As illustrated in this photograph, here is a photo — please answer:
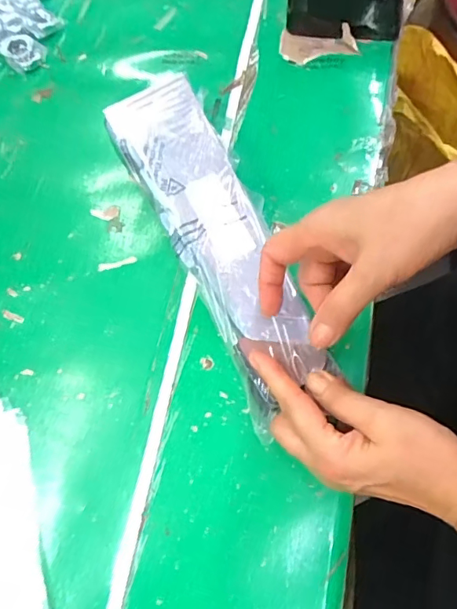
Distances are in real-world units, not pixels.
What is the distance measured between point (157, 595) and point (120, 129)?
0.37 meters

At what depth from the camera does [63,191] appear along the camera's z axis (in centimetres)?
49.3

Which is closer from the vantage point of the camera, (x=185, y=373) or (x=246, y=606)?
(x=246, y=606)

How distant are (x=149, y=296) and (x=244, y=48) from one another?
0.28 meters

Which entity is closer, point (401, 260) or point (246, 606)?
point (401, 260)

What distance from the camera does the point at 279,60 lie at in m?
0.51

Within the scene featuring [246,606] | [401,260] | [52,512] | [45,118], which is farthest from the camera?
[45,118]

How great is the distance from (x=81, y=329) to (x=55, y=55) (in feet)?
1.04

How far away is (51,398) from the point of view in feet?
1.34

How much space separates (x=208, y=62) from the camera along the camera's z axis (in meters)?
0.53

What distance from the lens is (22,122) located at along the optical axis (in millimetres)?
535

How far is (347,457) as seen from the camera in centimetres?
28.5

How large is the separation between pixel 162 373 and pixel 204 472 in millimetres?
90

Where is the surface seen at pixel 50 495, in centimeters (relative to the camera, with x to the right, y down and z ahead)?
(-13.5, 14.7, 38.2)

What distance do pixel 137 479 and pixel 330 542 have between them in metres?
0.15

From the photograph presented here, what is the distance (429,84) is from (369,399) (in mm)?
642

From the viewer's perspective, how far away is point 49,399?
1.340 feet

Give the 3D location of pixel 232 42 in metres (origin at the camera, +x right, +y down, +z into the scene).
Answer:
(0.006, -0.274, 0.529)

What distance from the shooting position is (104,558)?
358mm

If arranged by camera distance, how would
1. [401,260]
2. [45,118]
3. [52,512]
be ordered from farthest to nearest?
[45,118] > [52,512] > [401,260]

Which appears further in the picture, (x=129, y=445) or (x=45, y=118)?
(x=45, y=118)

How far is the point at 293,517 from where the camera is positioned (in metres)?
0.34

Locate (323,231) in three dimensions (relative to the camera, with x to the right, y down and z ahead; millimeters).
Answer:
(57, -43, 288)
